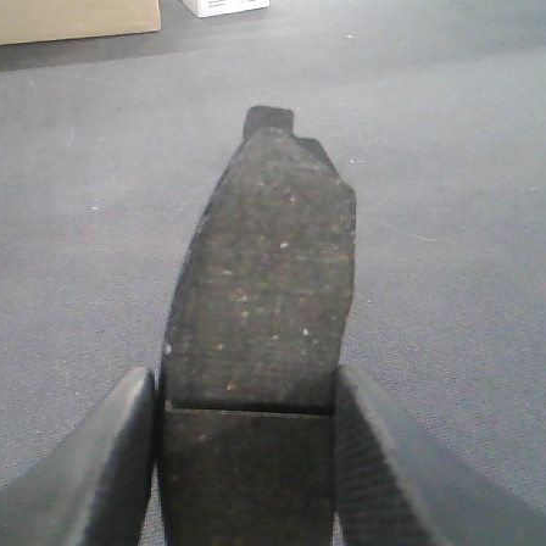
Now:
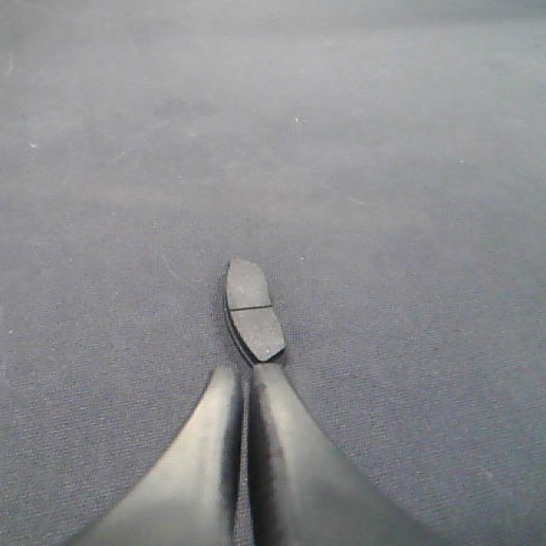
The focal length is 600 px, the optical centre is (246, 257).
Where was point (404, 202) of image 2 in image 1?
[474, 236]
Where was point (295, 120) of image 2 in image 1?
[351, 161]
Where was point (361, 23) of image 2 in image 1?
[411, 62]
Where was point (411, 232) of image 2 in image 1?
[485, 266]
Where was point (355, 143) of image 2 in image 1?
[415, 179]
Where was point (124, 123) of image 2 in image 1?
[181, 180]
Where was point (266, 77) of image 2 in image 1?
[318, 123]
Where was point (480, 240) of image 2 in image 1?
out of view
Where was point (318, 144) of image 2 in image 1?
[377, 184]
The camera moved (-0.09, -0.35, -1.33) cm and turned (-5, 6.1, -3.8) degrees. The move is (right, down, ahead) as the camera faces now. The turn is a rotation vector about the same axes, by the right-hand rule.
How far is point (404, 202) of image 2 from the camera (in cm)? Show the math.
Match in image 1: (474, 236)
Lens distortion: small
Without the rotation = (474, 236) rotated by (5, -6.1, 3.8) degrees = (407, 198)
Shift in y = 198 - 202 = -4 px, too small to triangulate
Depth ~ 56.5 cm
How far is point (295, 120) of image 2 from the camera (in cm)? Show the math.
Match in image 1: (351, 161)
Lens distortion: small
Without the rotation = (351, 161) rotated by (5, -6.1, 3.8) degrees = (295, 113)
Shift in y = 113 - 120 = -7 px, too small to triangulate
Depth ~ 66.7 cm
